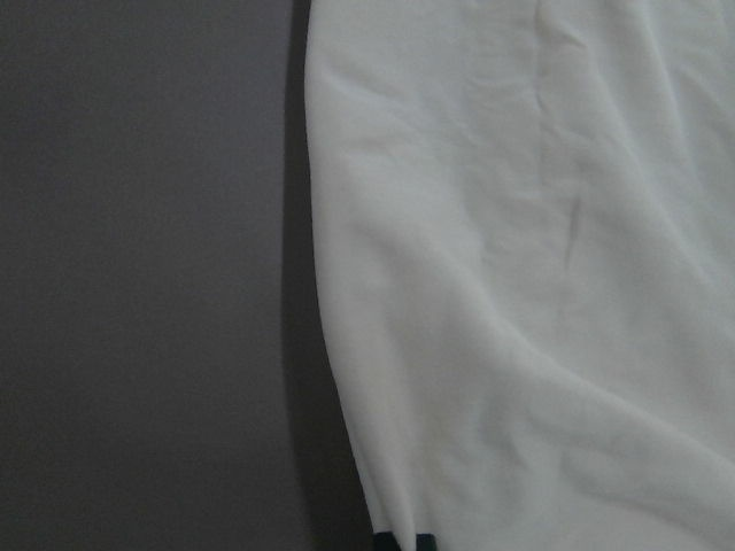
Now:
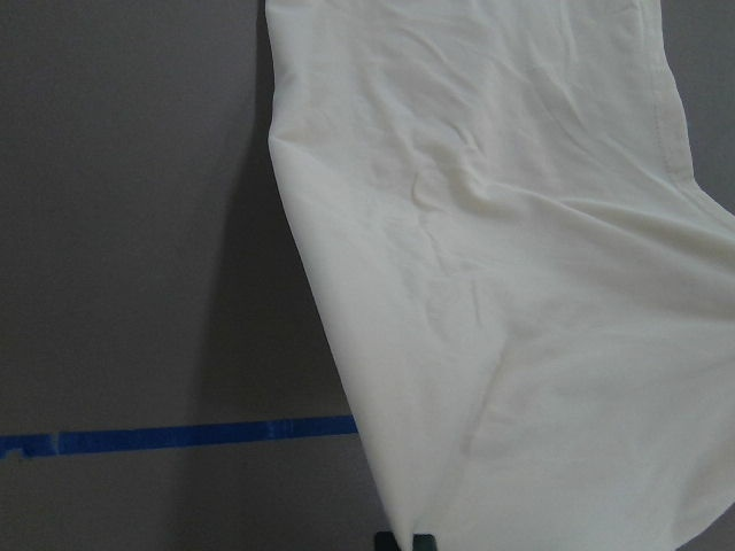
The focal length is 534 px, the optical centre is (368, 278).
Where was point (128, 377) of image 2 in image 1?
out of view
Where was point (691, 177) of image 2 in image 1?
out of view
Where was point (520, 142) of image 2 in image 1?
out of view
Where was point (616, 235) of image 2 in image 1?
out of view
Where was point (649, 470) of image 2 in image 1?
out of view
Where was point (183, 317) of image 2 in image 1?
out of view
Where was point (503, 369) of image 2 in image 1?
out of view
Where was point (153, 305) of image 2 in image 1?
out of view
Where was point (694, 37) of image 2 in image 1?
out of view
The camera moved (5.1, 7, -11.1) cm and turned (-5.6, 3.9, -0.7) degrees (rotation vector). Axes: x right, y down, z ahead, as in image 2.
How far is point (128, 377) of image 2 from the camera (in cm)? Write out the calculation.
In image 1: out of view, so can't triangulate
Depth ~ 25.5 cm
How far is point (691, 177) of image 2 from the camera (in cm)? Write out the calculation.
In image 1: out of view, so can't triangulate
Depth ~ 38.9 cm
